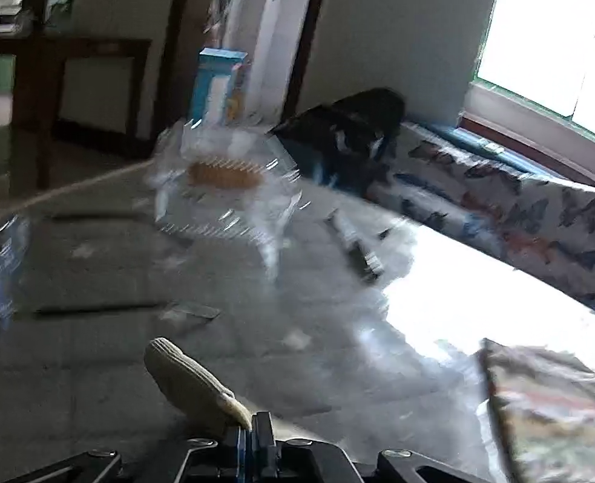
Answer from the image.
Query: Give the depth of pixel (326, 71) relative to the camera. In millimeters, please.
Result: About 2156mm from the camera.
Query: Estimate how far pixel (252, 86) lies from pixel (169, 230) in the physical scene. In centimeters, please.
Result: Around 414.9cm, point to point.
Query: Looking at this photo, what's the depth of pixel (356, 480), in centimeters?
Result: Close to 7.9cm.
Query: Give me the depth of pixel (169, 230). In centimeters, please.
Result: 41.0cm, roughly.
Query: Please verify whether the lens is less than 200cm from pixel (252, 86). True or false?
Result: False.
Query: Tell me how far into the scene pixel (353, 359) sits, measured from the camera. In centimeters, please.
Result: Around 31.1cm.
